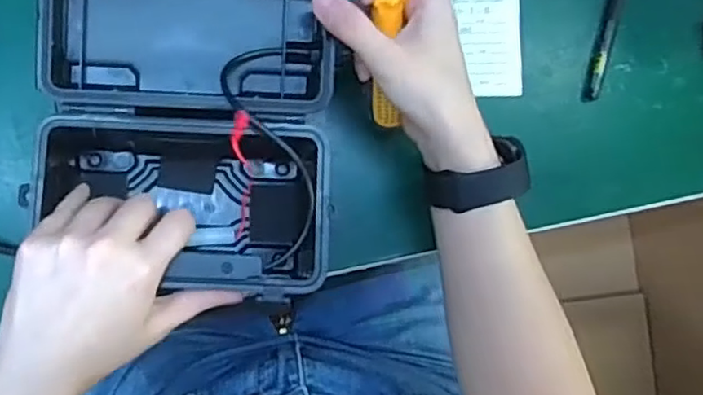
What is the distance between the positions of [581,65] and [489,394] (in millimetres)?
249

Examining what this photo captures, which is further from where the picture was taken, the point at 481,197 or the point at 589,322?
the point at 589,322

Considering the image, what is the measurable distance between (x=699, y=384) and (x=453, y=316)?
84.9cm

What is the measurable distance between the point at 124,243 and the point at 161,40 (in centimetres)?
14.1

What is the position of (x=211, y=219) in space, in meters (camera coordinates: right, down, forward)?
(-0.099, 0.016, 0.442)

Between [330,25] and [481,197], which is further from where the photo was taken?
[481,197]

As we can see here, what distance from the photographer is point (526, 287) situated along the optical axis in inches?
16.72

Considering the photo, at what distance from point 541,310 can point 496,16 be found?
21.1 centimetres

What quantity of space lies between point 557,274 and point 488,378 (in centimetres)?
89.7

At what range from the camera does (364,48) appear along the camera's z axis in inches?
14.69

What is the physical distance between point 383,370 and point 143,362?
220 mm

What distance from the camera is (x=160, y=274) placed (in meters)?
0.345

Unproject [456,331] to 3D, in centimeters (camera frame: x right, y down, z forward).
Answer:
(6.7, 8.8, 44.5)

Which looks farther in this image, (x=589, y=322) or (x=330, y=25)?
(x=589, y=322)

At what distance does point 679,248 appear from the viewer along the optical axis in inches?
43.83

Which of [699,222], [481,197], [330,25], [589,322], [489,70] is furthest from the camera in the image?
[589,322]

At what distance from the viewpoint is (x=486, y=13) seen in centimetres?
48.6

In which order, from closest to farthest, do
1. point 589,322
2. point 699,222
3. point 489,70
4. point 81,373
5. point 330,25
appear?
point 81,373
point 330,25
point 489,70
point 699,222
point 589,322

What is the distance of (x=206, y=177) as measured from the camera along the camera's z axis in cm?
44.3

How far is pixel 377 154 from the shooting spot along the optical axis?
492mm

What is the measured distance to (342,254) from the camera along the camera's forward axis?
499 millimetres

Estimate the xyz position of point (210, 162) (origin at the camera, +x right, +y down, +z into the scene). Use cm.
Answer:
(-10.1, -2.5, 44.4)

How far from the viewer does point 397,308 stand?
2.040 ft
